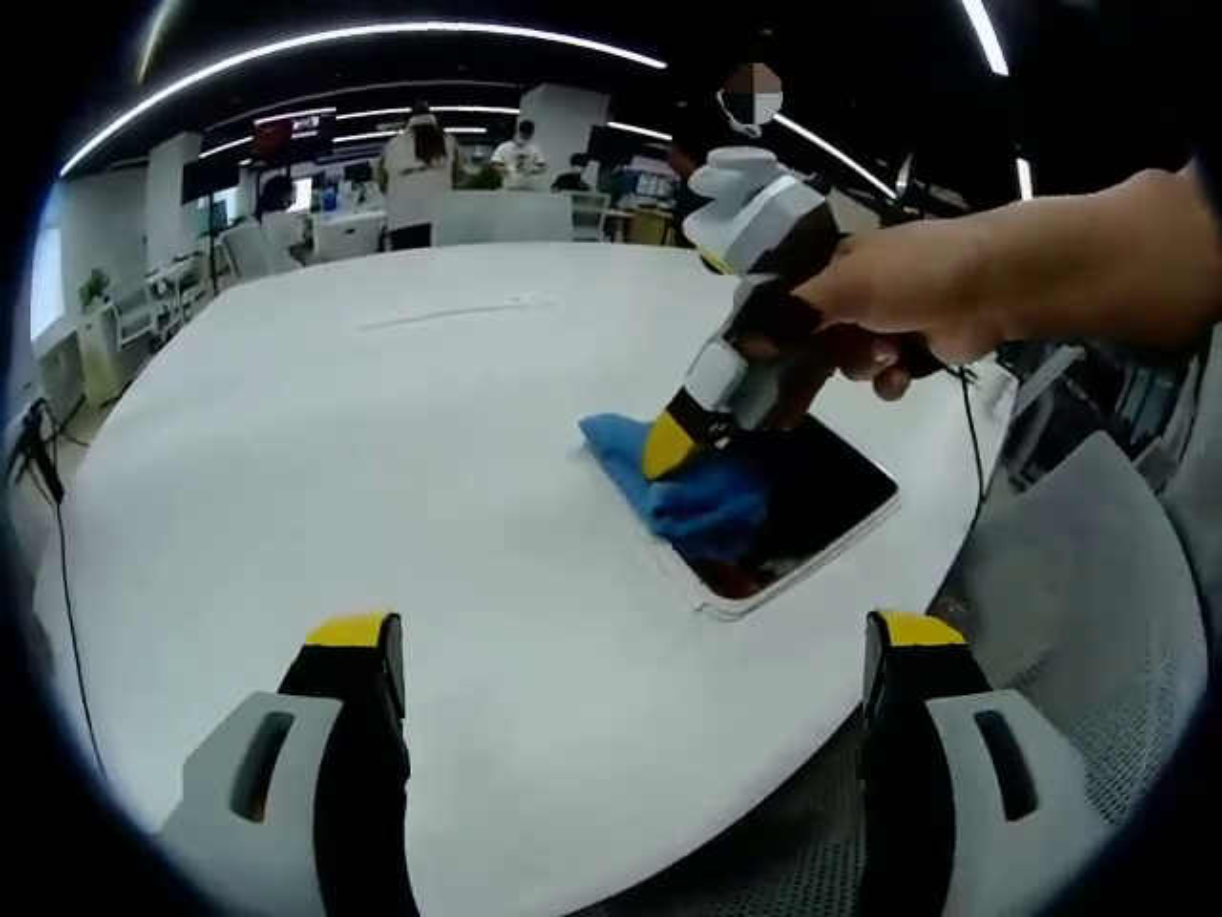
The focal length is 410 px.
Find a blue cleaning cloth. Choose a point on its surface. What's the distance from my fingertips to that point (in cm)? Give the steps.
Where the fingertips would meet: at (620, 606), depth: about 12.4 cm
Blue cleaning cloth: at (711, 507), depth: about 22.5 cm
Ahead = object depth - fingertip depth = 22.5 - 12.4 = 10.1 cm
Right of the fingertips: about 5.0 cm
Down from the fingertips: about -1.8 cm
Straight-line distance = sqrt(ahead^2 + right^2 + down^2) = sqrt(10.1^2 + 5.0^2 + (-1.8)^2) = 11.4 cm
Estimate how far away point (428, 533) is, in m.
0.213
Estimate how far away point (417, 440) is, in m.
0.281
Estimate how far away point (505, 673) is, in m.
0.156
